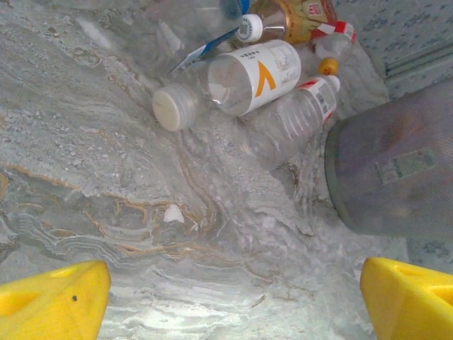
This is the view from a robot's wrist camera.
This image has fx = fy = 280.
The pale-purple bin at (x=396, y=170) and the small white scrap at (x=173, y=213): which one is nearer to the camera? the small white scrap
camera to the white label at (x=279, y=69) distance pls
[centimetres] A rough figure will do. 30 centimetres
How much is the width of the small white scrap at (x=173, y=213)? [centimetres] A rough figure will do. 2 centimetres
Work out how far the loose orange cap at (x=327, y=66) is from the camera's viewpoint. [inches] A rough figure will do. 17 inches
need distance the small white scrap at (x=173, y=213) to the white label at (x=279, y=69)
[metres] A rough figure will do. 0.19 metres
